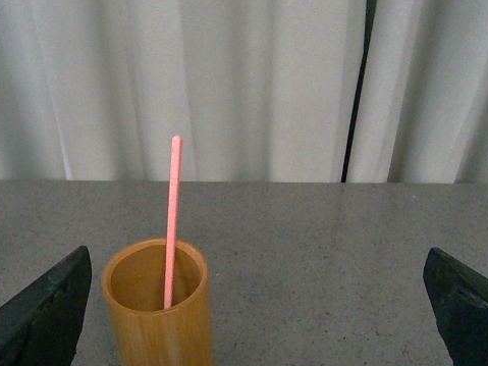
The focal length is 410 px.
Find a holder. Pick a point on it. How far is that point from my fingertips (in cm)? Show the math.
Where the fingertips would meet: pixel (248, 258), depth ≈ 10.0 cm
Holder: pixel (160, 335), depth ≈ 27.8 cm
Forward = object depth - fingertip depth = 27.8 - 10.0 = 17.8 cm
Right of the fingertips ≈ -4.6 cm
Down from the fingertips ≈ 9.3 cm
Straight-line distance = √(forward² + right² + down²) = √(17.8² + (-4.6)² + 9.3²) = 20.6 cm
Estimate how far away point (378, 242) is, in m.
0.526
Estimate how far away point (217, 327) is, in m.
0.414
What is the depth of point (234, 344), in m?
0.397
